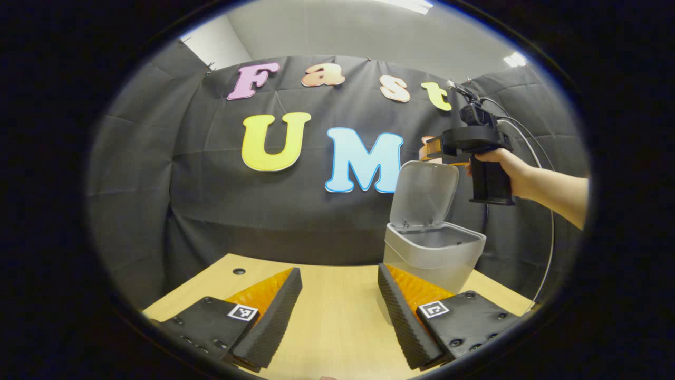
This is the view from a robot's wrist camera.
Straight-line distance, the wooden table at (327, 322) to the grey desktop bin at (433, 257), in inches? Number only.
15.0
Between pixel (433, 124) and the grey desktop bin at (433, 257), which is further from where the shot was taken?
pixel (433, 124)
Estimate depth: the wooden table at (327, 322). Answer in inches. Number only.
14.6
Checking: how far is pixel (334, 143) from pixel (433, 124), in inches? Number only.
27.5
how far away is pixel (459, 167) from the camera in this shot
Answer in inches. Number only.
35.2
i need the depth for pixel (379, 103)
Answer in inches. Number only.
33.5
